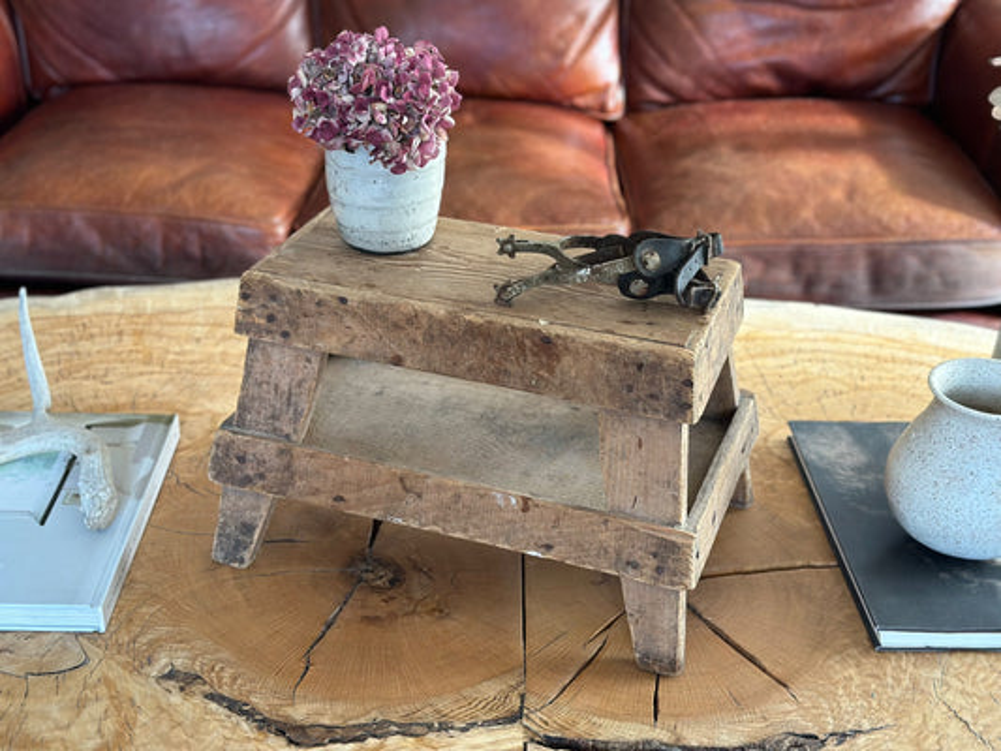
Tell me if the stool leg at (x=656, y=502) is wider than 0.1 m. no
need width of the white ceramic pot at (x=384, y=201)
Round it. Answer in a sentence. The white ceramic pot at (x=384, y=201) measures 0.1 m across.
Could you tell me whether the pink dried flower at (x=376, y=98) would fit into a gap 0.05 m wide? no
